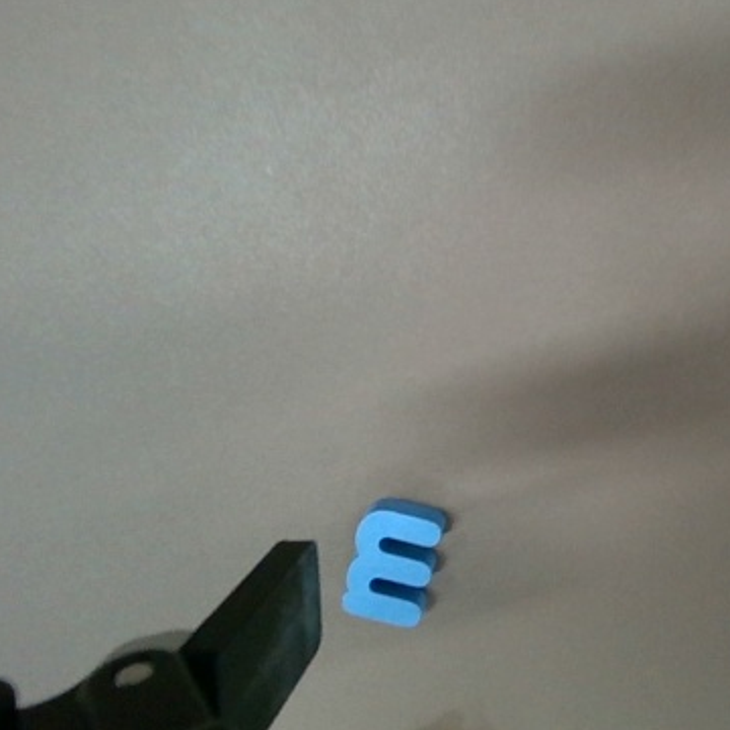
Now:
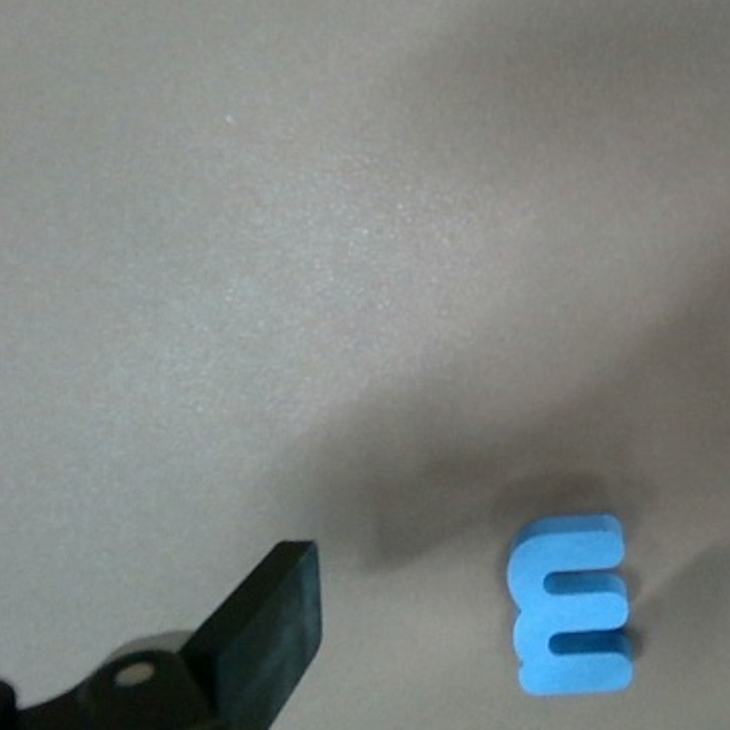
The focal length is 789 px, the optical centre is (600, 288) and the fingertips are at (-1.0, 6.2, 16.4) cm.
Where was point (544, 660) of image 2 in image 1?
[363, 592]
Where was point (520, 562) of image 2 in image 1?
[368, 524]
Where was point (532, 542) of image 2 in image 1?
[380, 513]
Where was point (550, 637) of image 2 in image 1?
[372, 579]
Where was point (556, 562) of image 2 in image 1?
[392, 532]
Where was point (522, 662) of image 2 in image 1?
[347, 589]
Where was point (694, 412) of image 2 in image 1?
[517, 462]
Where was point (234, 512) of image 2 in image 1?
[189, 428]
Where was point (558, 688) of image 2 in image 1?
[367, 614]
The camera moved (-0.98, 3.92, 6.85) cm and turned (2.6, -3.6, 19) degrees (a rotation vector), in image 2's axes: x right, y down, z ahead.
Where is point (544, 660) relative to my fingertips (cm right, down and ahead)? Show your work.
In image 1: (363, 592)
Lens distortion: small
Without the rotation = (363, 592) rotated by (-2.6, 3.6, -19) degrees = (529, 683)
Disparity in y = 683 - 660 = 23 px
Pixels from centre = 683 - 288 = 395 px
Depth = (focal length * move down - pixels from centre * move ahead) / disparity = (789 * 3.92 - 395 * 6.85) / 23 = (3092.88 - 2705.75) / 23 = 387.13 / 23 = 16.8 cm
Right of the camera = (x - centre x) * depth / focal length = (544 - 600) * 16.8 / 789 = -1.2 cm
Down from the camera = (y - centre y) * depth / focal length = (660 - 288) * 16.8 / 789 = 7.9 cm
From the fingertips = (right, down, depth) - fingertips = (-1.2, 7.9, 16.8) - (-1.0, 6.2, 16.4) = (-0.2, 1.7, 0.4) cm
Would closing now pinch that exact spot? maybe
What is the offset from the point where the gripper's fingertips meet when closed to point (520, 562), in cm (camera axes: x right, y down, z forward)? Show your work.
In image 1: (368, 524)
Lens distortion: small
Without the rotation = (368, 524) rotated by (-2.6, 3.6, -19) degrees = (512, 615)
Disparity in y = 615 - 562 = 53 px
Pixels from centre = 615 - 288 = 327 px
Depth = (focal length * move down - pixels from centre * move ahead) / disparity = (789 * 3.92 - 327 * 6.85) / 53 = (3092.88 - 2239.95) / 53 = 852.93 / 53 = 16.1 cm
Right of the camera = (x - centre x) * depth / focal length = (520 - 600) * 16.1 / 789 = -1.6 cm
Down from the camera = (y - centre y) * depth / focal length = (562 - 288) * 16.1 / 789 = 5.6 cm
From the fingertips = (right, down, depth) - fingertips = (-1.6, 5.6, 16.1) - (-1.0, 6.2, 16.4) = (-0.6, -0.6, -0.3) cm
Would closing now pinch that exact spot? yes
